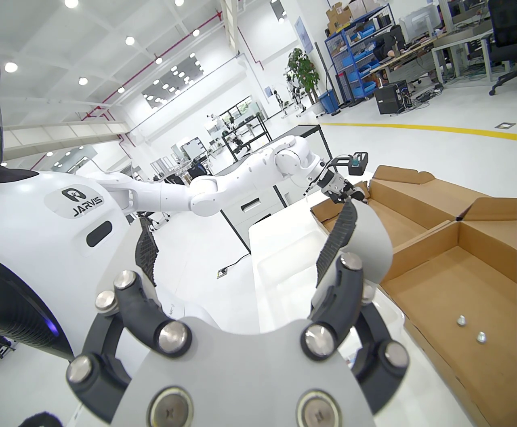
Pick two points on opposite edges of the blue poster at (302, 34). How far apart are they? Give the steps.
Actual size ≈ 66.6 cm
Edge pixels: (296, 20), (310, 52)
Apparent size = √((310 - 296)² + (52 - 20)²) = 35 px
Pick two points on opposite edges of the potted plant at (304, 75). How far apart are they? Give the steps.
Actual size ≈ 43.2 cm
Edge pixels: (298, 80), (315, 69)
Apparent size = √((315 - 298)² + (80 - 69)²) = 20 px
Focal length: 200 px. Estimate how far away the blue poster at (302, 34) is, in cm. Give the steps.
Distance from the camera = focal length · actual size / apparent size = 200 · 66.6 / 35 = 380.6 cm
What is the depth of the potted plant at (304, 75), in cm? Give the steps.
Distance from the camera = focal length · actual size / apparent size = 200 · 43.2 / 20 = 432.0 cm
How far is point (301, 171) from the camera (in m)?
0.553
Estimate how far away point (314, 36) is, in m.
3.691
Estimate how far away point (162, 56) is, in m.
5.459
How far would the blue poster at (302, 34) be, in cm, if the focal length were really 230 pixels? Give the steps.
Distance from the camera = focal length · actual size / apparent size = 230 · 66.6 / 35 = 437.7 cm
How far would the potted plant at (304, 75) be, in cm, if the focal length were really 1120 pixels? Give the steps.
Distance from the camera = focal length · actual size / apparent size = 1120 · 43.2 / 20 = 2419.2 cm
